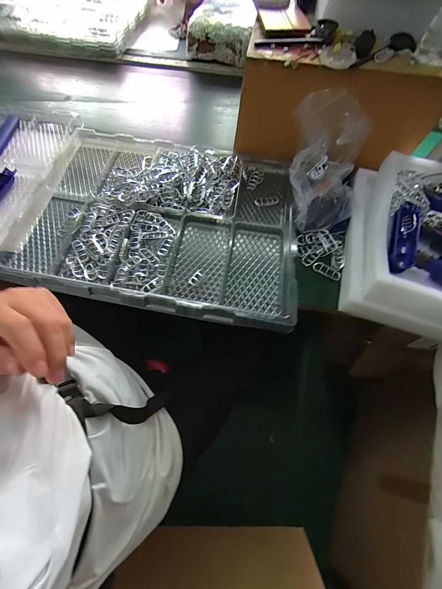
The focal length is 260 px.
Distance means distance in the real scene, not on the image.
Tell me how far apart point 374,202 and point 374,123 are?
0.153 meters

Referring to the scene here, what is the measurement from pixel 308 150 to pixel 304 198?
0.339 ft

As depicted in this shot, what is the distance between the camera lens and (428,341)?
0.846m

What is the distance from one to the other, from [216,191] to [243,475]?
104.8 cm

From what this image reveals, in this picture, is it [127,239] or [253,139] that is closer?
[127,239]

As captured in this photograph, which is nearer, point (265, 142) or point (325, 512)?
point (265, 142)

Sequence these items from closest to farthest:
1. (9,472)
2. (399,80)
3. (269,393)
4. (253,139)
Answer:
(9,472) < (399,80) < (253,139) < (269,393)

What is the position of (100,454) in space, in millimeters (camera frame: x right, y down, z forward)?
(-151, 197, 309)

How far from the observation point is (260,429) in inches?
43.95

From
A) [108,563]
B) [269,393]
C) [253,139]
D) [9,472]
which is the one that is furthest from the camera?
[269,393]

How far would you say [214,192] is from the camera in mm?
565

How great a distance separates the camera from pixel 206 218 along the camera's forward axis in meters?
0.541

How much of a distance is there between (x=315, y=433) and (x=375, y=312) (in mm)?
802

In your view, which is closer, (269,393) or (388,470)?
(388,470)

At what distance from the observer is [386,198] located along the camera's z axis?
550 millimetres

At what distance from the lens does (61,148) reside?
1.958 feet

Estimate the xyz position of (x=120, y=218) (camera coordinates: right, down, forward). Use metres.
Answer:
(-0.210, -0.158, 0.508)

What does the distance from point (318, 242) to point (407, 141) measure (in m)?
0.288

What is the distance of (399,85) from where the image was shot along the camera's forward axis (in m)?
0.482

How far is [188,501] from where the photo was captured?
97.9cm

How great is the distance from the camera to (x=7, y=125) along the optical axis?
2.161 feet

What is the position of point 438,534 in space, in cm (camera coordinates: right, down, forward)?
(47.6, 53.4, 64.0)

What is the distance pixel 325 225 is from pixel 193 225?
0.271 metres
